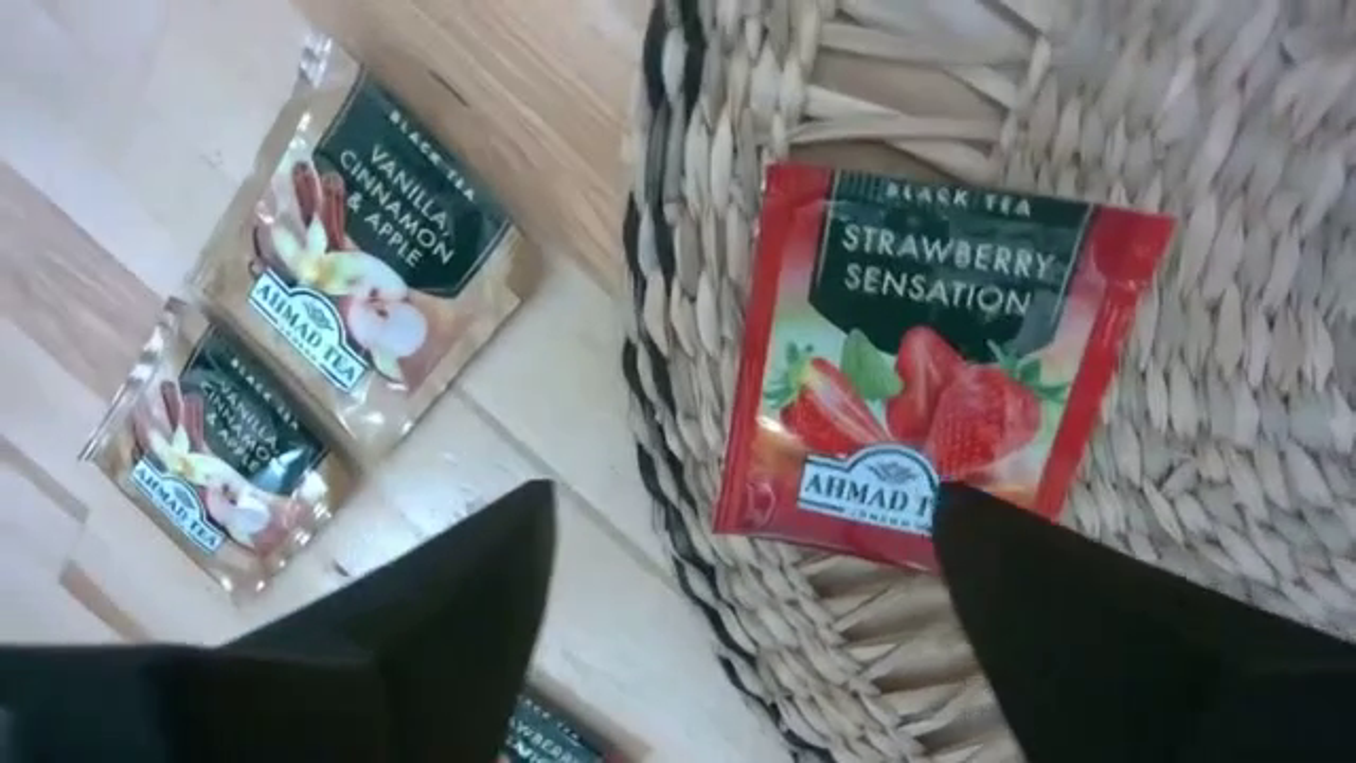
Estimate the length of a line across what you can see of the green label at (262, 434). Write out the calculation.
Physical span ≈ 4.2 cm
Endpoints: (189, 361), (303, 475)
Span in pixels = √((303 − 189)² + (475 − 361)²) = 161 px
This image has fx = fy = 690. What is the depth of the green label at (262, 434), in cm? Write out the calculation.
Distance from the camera = focal length × physical span ÷ span in pixels = 690 × 4.2 ÷ 161 = 18.0 cm
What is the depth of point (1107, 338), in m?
0.118
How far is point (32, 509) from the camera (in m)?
0.225
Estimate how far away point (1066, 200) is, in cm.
11.4
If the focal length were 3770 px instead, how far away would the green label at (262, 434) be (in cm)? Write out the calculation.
Distance from the camera = focal length × physical span ÷ span in pixels = 3770 × 4.2 ÷ 161 = 98.3 cm
